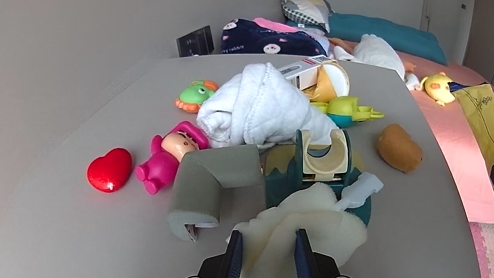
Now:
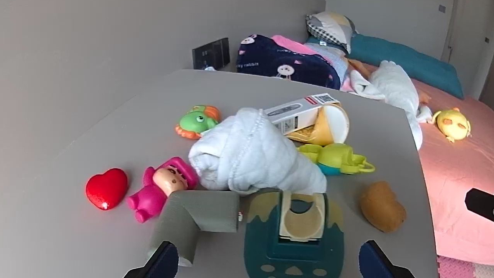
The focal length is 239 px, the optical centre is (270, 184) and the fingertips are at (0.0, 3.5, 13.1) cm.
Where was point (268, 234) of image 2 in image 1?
[289, 182]
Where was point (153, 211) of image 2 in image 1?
[166, 179]
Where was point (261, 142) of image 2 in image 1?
[274, 91]
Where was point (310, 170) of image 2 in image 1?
[323, 120]
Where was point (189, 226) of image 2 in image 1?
[210, 185]
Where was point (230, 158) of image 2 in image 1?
[244, 109]
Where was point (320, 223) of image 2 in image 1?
[344, 156]
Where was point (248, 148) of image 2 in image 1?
[262, 97]
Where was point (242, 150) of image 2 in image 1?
[256, 99]
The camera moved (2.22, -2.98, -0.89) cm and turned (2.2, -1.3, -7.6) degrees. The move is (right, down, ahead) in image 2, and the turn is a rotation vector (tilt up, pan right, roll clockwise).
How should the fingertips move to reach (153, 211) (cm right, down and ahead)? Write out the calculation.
Same point in image 1: (166, 179)
Lens distortion: too large to triangulate
Depth ≈ 17.2 cm
Right of the camera ≈ -9.2 cm
Down from the camera ≈ 2.1 cm
From the fingertips = (right, down, depth) - fingertips = (-9.2, 2.1, 17.2) - (0.0, 3.5, 13.1) = (-9.2, -1.4, 4.1) cm
Between the fingers? no
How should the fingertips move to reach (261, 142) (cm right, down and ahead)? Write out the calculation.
Same point in image 1: (274, 91)
Lens distortion: too large to triangulate
Depth ≈ 17.9 cm
Right of the camera = (x - centre x) * depth / focal length = (261 - 270) * 17.9 / 239 = -0.7 cm
Down from the camera = (y - centre y) * depth / focal length = (142 - 184) * 17.9 / 239 = -3.1 cm
From the fingertips = (right, down, depth) - fingertips = (-0.7, -3.1, 17.9) - (0.0, 3.5, 13.1) = (-0.7, -6.6, 4.8) cm
Between the fingers? no
